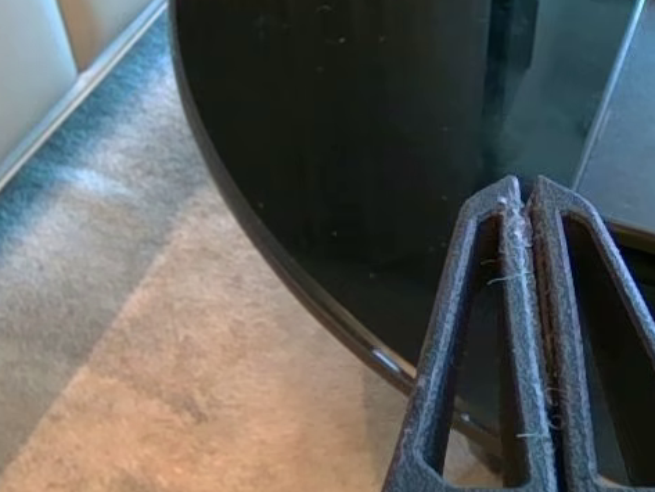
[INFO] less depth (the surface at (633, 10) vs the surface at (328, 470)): The surface at (633, 10).
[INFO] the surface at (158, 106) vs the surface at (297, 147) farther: The surface at (158, 106).
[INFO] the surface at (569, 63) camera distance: 54.5 centimeters.
